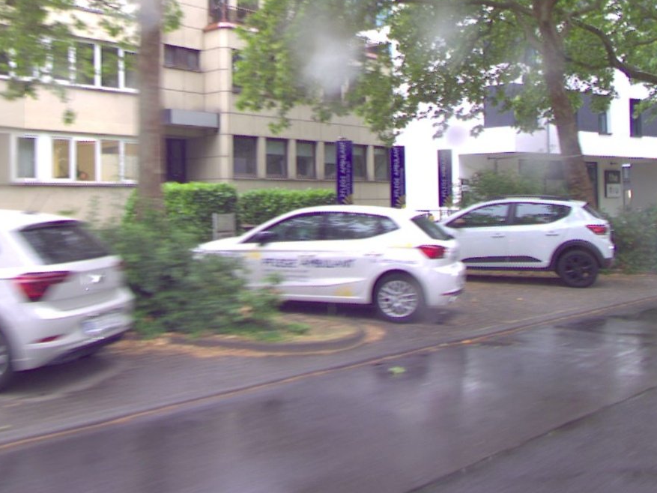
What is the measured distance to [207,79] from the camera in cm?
2471

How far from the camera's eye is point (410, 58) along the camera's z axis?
19.5 m

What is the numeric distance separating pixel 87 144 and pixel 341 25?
40.1 feet

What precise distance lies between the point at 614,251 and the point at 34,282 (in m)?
13.9

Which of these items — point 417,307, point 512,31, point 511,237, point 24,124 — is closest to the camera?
point 417,307

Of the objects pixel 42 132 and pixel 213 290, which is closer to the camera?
pixel 213 290

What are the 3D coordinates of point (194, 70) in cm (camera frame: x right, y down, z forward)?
(-448, -567, 2431)

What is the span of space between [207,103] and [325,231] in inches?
624

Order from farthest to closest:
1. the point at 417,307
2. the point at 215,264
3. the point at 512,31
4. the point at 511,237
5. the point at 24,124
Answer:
the point at 512,31 > the point at 24,124 > the point at 511,237 > the point at 417,307 > the point at 215,264

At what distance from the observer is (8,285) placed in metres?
5.69

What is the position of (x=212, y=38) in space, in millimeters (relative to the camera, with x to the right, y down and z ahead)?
(-3900, -6752, 24484)

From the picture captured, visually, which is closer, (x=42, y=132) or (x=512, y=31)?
(x=42, y=132)

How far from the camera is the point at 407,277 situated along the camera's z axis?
974 centimetres

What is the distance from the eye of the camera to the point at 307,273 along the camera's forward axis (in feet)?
33.2

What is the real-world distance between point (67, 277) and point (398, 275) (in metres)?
4.86

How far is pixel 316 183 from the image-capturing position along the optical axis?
28.0m

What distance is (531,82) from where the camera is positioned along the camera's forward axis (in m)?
28.6

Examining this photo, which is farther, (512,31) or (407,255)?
(512,31)

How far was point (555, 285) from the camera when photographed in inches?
556

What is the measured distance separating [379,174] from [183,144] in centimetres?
1009

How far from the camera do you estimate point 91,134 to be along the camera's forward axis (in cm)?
2134

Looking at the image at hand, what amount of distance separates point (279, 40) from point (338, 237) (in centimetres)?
737

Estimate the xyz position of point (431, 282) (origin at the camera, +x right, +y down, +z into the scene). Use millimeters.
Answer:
(1233, 423, 9689)
